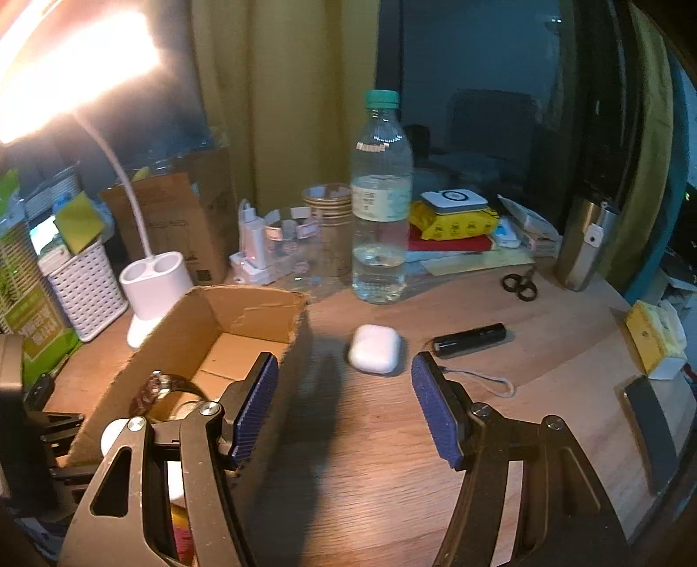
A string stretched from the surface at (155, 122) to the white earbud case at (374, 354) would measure 434 mm.
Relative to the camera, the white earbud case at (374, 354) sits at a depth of 234 mm.
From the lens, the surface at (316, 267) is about 298 mm away.
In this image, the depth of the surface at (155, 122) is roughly 269 mm.
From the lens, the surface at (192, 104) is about 273 mm away.
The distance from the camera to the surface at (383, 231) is 262 mm.
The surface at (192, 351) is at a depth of 228 mm.
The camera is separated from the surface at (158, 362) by 186 mm.
